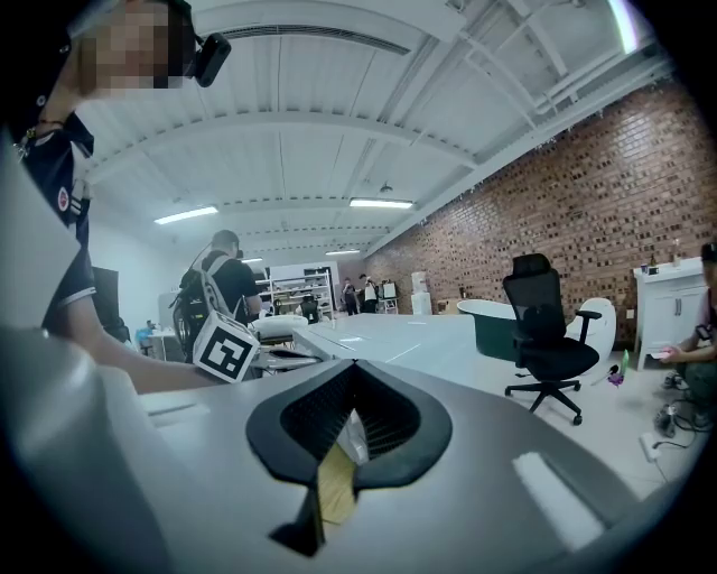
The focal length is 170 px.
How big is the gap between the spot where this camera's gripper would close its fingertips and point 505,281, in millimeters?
1572

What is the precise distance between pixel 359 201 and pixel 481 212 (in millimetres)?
1979

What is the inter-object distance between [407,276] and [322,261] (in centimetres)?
232.4

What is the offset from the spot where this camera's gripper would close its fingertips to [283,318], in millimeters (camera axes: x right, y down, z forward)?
(-694, 283, 1413)

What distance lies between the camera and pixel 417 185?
2900 mm

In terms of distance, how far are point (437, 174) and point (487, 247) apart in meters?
1.550

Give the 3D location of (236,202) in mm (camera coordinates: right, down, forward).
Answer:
(-2202, -1484, 2533)

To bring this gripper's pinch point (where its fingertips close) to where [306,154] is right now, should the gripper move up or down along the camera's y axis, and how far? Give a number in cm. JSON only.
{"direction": "up", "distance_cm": 178.7}

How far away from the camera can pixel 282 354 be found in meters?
0.279

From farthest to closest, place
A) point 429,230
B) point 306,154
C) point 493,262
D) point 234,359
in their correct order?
point 429,230, point 493,262, point 306,154, point 234,359

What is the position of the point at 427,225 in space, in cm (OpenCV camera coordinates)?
(153.3, -127.1, 346.8)

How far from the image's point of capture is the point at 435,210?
3144 mm

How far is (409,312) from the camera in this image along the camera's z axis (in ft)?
14.620

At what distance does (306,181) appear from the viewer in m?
2.458

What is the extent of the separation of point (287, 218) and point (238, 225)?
45.71 inches

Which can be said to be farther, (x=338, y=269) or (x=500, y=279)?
(x=338, y=269)

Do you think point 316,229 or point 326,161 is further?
point 316,229

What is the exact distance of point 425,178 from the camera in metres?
2.698

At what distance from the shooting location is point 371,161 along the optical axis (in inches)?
87.71

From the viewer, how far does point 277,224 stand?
3.628 metres

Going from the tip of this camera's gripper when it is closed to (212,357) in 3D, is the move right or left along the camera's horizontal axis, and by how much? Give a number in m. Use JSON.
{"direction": "left", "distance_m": 0.172}

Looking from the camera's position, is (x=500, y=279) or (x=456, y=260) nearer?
(x=500, y=279)

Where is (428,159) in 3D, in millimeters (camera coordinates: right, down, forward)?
(1117, -1956, 2211)

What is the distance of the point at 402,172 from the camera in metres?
2.508

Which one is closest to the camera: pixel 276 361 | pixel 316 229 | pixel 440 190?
pixel 276 361

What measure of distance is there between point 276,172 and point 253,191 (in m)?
0.617

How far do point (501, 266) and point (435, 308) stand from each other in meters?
1.716
